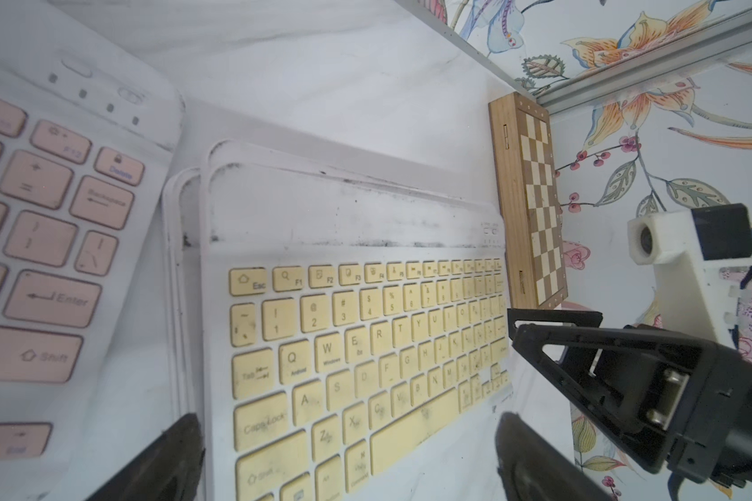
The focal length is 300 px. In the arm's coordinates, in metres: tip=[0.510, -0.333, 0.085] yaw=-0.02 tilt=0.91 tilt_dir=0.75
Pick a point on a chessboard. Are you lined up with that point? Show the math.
Chessboard: at (520, 118)
Spot straight below the gripper: (298, 406)
Error right in the picture ≈ 0.285 m
Error up in the picture ≈ 0.226 m
Picture right, in the arm's axes = (cos(yaw), sin(yaw)) = (cos(-0.02), sin(-0.02)) = (1.000, -0.020)
Picture up, in the arm's axes = (-sin(yaw), cos(yaw)) = (0.020, 1.000)
Move = error right × picture right + error up × picture up = 0.285 × (1.000, -0.020) + 0.226 × (0.020, 1.000) = (0.290, 0.220) m
Target = tip + move = (0.510, -0.333) + (0.290, 0.220) = (0.800, -0.113) m
Distance to move = √(0.290² + 0.220²) = 0.364 m
Lined up (within 0.02 m)? 0.364 ≥ 0.02, so no
